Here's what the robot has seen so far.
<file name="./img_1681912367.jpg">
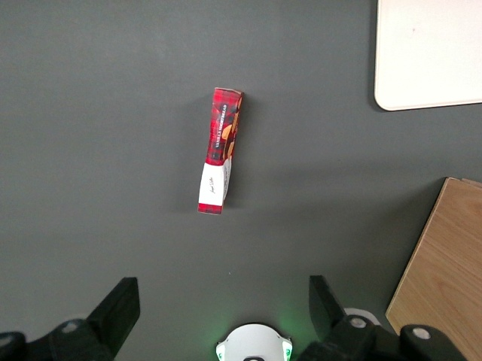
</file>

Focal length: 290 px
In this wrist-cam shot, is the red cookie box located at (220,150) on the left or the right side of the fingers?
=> left
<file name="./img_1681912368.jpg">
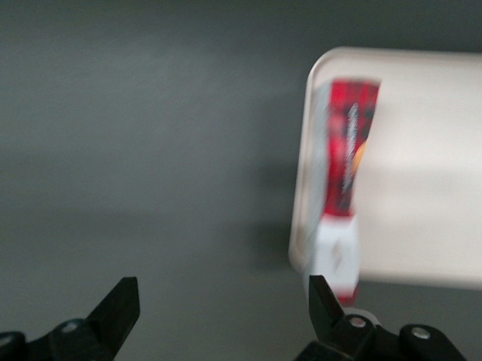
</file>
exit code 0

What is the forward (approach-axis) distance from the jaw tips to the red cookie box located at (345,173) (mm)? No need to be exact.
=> 131 millimetres
